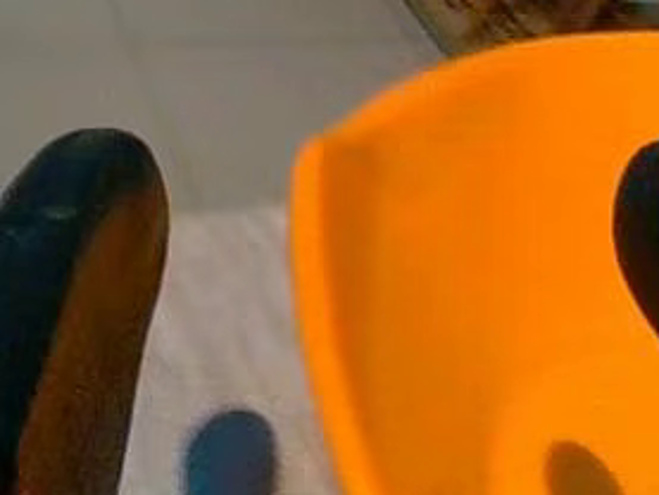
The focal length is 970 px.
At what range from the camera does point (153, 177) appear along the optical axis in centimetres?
9.8

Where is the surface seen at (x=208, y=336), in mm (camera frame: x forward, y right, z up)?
(181, -23, -16)

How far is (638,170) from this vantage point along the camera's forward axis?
0.335ft

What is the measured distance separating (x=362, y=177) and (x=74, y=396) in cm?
9.2

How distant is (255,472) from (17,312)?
107 mm

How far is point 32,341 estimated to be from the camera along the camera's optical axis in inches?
2.66

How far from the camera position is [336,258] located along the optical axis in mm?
146

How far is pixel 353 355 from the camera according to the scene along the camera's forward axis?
0.139 m

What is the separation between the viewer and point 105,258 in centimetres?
8.1

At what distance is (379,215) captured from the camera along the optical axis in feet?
0.528

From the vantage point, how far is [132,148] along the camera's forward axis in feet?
0.311

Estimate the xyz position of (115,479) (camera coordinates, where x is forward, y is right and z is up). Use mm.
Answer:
(84, -18, -19)

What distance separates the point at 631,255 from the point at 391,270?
61mm

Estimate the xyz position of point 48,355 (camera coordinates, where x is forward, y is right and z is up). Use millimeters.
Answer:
(68, -20, -7)

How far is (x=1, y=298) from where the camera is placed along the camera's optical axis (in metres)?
0.070
